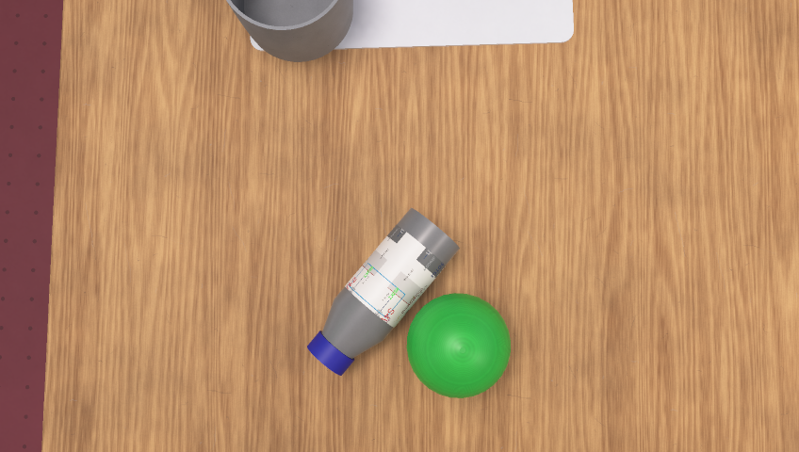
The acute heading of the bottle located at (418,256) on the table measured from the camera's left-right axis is 50°.
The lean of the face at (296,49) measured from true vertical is 1°.
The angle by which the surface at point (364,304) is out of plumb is 81°.
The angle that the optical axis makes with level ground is 86°.
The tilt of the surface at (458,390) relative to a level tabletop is 53°.
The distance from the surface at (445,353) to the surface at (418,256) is 6 cm.
